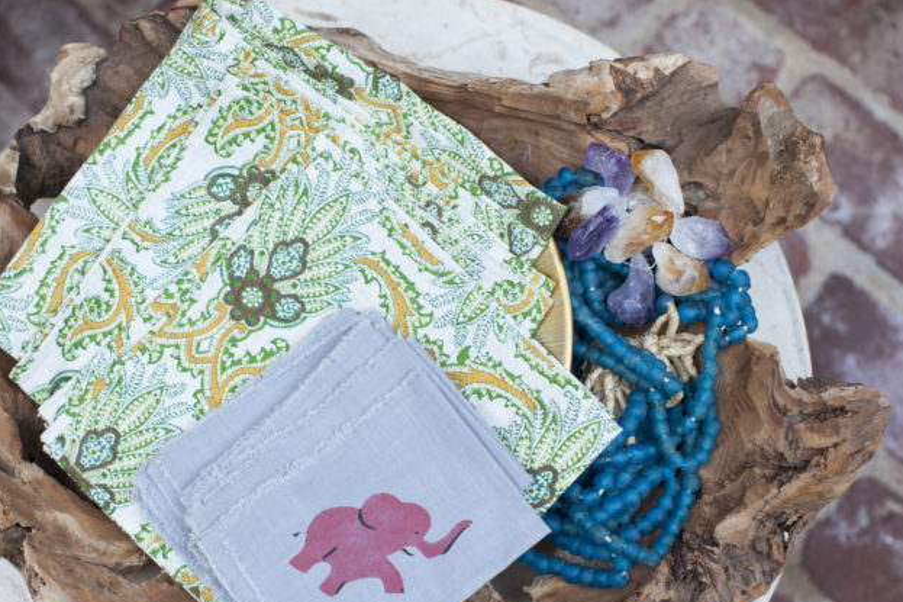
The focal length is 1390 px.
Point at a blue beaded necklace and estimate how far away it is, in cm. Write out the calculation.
Location: (648, 421)
Edges: (599, 177), (613, 586)
Size in pixels = √((613 - 599)² + (586 - 177)²) = 409 px
Real size ≈ 24.7 cm
Depth = focal length · real size / size in pixels = 1390 · 24.7 / 409 = 83.9 cm
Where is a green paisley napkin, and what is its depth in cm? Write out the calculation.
Location: (241, 353)
Edges: (50, 427), (532, 344)
Size in pixels = √((532 - 50)² + (427 - 344)²) = 489 px
Real size ≈ 28.1 cm
Depth = focal length · real size / size in pixels = 1390 · 28.1 / 489 = 79.9 cm
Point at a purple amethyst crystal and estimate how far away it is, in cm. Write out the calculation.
Location: (634, 293)
Edges: (625, 322), (642, 254)
Size in pixels = √((642 - 625)² + (322 - 254)²) = 70 px
Real size ≈ 4.3 cm
Depth = focal length · real size / size in pixels = 1390 · 4.3 / 70 = 85.4 cm
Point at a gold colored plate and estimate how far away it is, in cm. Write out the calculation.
Location: (558, 308)
Edges: (550, 241), (563, 364)
Size in pixels = √((563 - 550)² + (364 - 241)²) = 124 px
Real size ≈ 7.4 cm
Depth = focal length · real size / size in pixels = 1390 · 7.4 / 124 = 83.0 cm
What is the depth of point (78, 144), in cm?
86.1
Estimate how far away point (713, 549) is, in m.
0.784
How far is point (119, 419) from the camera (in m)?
0.786
